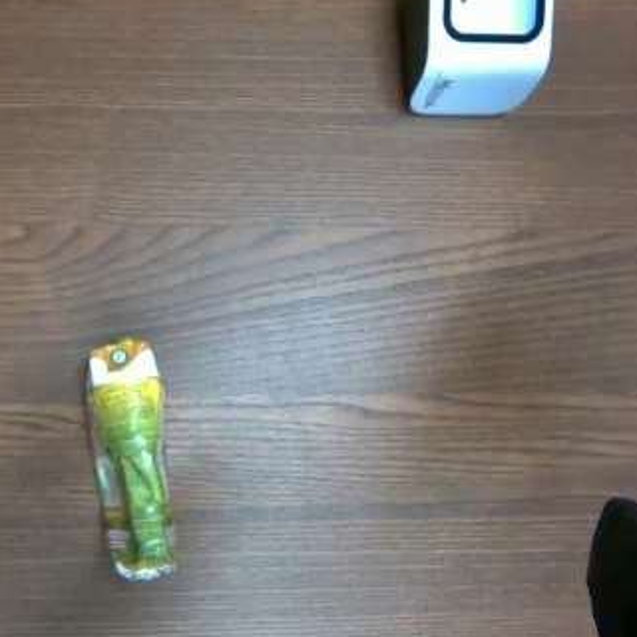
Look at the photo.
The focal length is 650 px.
- Figure out the length of the green packet.
- approximately 138 millimeters
